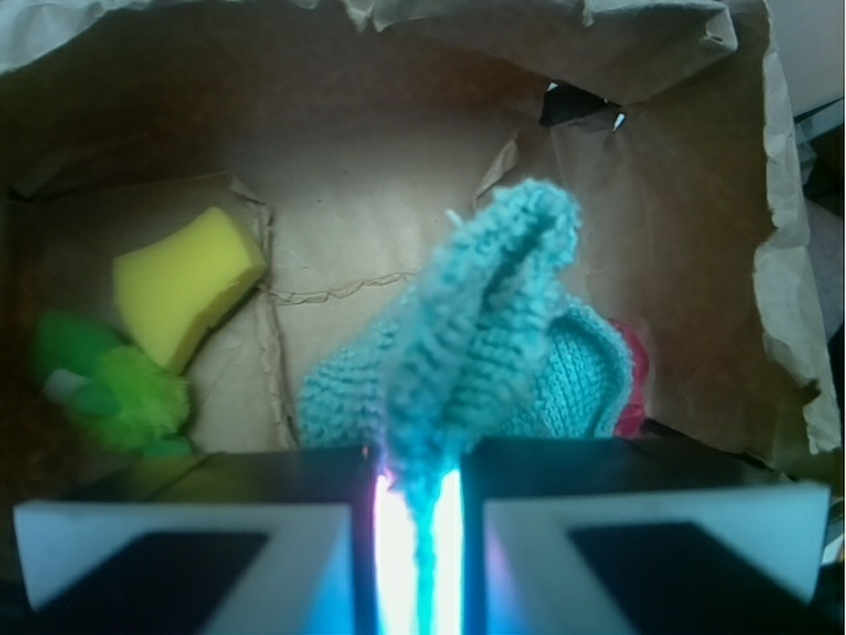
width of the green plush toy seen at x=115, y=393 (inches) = 1.3
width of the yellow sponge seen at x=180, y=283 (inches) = 1.5
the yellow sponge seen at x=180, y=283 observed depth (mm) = 161
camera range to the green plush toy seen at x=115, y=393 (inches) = 5.9
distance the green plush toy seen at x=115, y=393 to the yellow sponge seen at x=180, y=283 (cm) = 4.5
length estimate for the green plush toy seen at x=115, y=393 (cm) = 7.0
